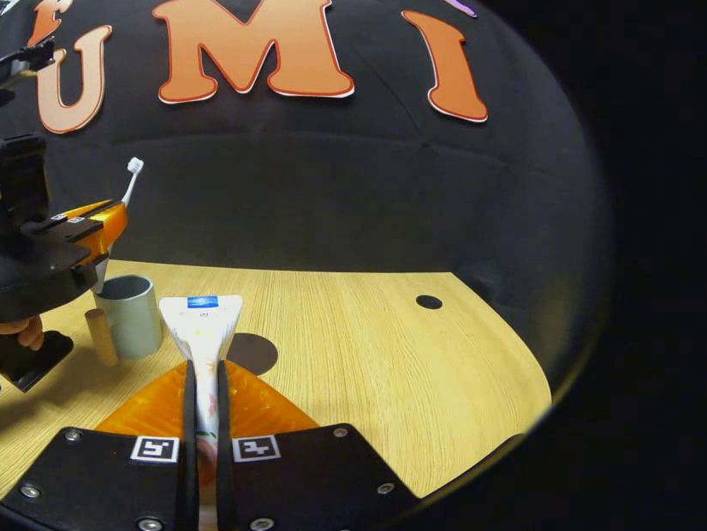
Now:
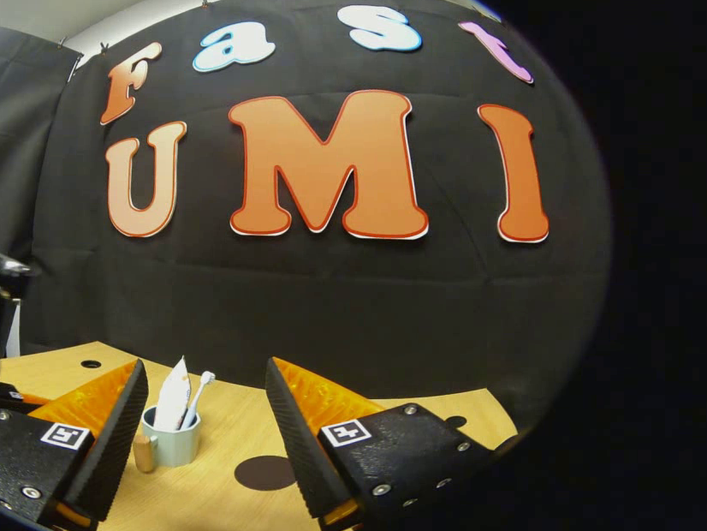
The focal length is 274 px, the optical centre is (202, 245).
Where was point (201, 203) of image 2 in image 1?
[129, 87]
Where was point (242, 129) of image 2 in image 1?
[166, 21]
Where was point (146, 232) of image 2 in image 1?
[78, 124]
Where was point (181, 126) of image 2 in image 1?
[106, 28]
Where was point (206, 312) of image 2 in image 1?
[147, 189]
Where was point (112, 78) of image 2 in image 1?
[38, 10]
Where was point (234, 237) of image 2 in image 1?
[163, 108]
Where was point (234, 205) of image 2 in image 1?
[160, 81]
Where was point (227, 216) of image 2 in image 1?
[155, 90]
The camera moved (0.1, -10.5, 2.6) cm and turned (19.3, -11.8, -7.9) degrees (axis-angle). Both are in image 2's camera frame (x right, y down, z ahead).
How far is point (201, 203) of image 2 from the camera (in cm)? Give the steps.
Same point in image 1: (129, 87)
Lens distortion: too large to triangulate
Depth ~ 55.6 cm
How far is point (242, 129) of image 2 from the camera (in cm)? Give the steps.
Same point in image 1: (166, 21)
Lens distortion: too large to triangulate
Depth ~ 49.1 cm
